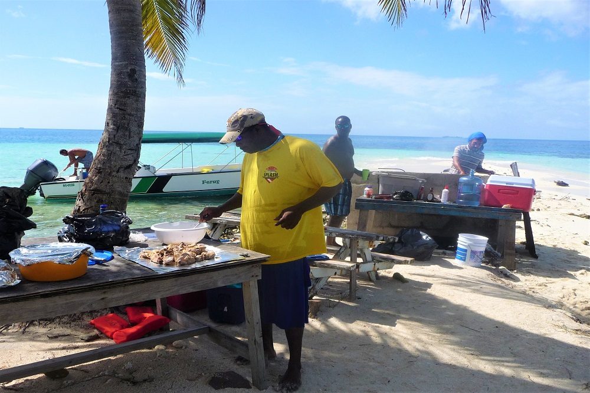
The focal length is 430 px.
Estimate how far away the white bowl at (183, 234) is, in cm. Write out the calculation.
Opposite edges: (150, 228), (209, 226)
Actual size ≈ 37.1 cm
Size in pixels = √((209 - 150)² + (228 - 226)²) = 59 px
Depth = focal length × actual size / size in pixels = 430 × 37.1 / 59 = 270.4 cm
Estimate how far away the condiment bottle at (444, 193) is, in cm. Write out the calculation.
Opposite edges: (446, 185), (443, 203)
Actual size ≈ 29.0 cm
Size in pixels = √((446 - 443)² + (203 - 185)²) = 18 px
Depth = focal length × actual size / size in pixels = 430 × 29.0 / 18 = 692.8 cm
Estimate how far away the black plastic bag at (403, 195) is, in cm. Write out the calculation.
Opposite edges: (391, 195), (414, 195)
Actual size ≈ 35.0 cm
Size in pixels = 414 - 391 = 23 px
Depth = focal length × actual size / size in pixels = 430 × 35.0 / 23 = 654.3 cm
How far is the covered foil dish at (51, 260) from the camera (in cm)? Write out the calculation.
Opposite edges: (9, 254), (93, 254)
Actual size ≈ 39.0 cm
Size in pixels = 93 - 9 = 84 px
Depth = focal length × actual size / size in pixels = 430 × 39.0 / 84 = 199.6 cm
